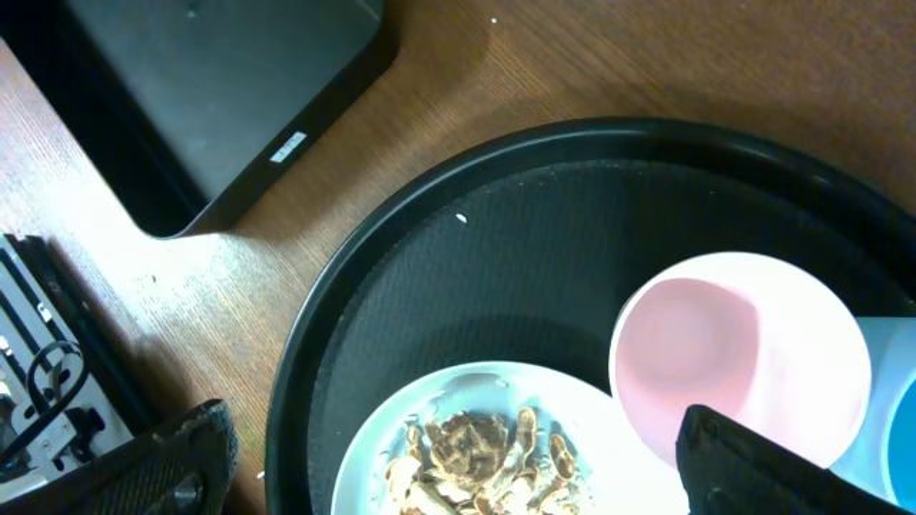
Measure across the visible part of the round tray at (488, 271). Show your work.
Actual size ≈ 29.9 cm
Edges: (278, 370), (848, 179)
Apparent size = √((848 − 278)² + (370 − 179)²) = 601 px
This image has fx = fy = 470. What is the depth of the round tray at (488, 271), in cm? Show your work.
Depth = focal length × actual size / apparent size = 470 × 29.9 / 601 = 23.4 cm
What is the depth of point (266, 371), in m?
0.286
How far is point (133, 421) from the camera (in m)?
0.282
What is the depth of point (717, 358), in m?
0.219
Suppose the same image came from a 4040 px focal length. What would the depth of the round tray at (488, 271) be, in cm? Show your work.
Depth = focal length × actual size / apparent size = 4040 × 29.9 / 601 = 201.0 cm
